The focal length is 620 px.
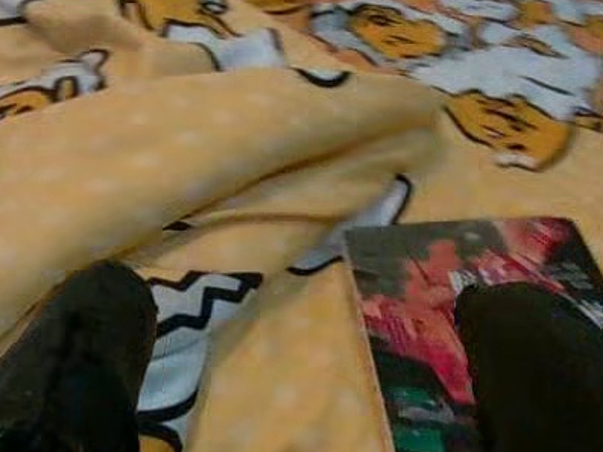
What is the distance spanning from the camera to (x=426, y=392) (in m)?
0.297

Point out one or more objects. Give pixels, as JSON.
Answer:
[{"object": "book", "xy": [457, 381]}]

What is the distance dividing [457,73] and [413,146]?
0.671 feet

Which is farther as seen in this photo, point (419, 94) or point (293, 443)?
point (419, 94)

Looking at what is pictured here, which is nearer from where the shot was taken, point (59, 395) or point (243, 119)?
point (59, 395)

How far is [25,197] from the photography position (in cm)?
27.5

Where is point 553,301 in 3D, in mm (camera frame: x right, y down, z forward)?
(36, 11, 91)

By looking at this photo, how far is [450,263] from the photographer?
35.0cm

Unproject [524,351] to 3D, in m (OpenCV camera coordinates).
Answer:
(0.030, 0.017, 0.085)

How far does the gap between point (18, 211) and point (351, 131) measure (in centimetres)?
19.1

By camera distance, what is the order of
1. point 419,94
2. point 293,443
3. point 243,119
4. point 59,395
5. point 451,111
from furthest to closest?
point 451,111 → point 419,94 → point 243,119 → point 293,443 → point 59,395

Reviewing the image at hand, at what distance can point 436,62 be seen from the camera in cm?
61.3

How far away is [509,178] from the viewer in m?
0.448

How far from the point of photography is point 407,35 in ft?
2.183

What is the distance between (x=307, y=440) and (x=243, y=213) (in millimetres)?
115

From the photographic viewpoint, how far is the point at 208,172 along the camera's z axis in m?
0.305

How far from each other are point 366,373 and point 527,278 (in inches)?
4.41

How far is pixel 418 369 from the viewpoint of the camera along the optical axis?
0.999ft
